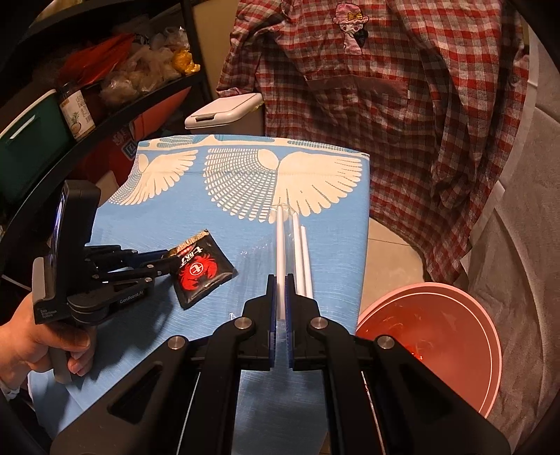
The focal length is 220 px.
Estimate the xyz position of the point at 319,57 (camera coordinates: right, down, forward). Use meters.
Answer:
(0.109, -0.472, 0.444)

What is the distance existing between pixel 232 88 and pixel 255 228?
2.040ft

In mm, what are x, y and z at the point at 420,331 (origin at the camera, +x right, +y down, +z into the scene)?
(235, 170, 273)

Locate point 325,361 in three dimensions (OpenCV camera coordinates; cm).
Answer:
(1.6, 4.6, 6.4)

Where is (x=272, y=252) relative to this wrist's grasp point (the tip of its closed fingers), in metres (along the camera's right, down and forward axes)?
(-0.009, -0.012, 0.101)

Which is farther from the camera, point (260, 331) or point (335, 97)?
point (335, 97)

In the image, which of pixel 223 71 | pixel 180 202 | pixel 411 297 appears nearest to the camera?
pixel 411 297

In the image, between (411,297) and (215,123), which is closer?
(411,297)

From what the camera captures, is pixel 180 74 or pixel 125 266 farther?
pixel 180 74

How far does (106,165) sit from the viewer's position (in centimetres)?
43.2

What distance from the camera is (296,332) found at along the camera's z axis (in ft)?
0.25

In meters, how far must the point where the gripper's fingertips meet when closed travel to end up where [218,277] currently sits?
0.11

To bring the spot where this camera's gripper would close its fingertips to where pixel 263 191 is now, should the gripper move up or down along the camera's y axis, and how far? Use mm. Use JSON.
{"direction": "up", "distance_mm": 90}

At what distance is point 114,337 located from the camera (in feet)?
0.55

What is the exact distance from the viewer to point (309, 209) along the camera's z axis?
0.27 m

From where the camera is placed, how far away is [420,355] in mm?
281

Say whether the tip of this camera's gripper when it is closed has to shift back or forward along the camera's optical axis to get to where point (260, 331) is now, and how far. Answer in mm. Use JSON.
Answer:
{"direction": "back", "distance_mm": 52}

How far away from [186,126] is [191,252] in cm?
48.9

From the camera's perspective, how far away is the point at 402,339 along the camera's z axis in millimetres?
309

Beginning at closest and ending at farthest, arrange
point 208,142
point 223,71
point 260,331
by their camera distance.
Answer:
point 260,331
point 208,142
point 223,71

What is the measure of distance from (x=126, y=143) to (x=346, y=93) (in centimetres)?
63.2

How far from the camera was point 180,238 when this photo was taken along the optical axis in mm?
263

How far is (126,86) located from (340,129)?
0.66 m

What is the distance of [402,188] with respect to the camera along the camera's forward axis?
0.52 metres

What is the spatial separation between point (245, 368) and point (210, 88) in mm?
872

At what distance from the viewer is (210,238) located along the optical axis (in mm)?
252

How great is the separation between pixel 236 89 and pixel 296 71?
21.8 centimetres
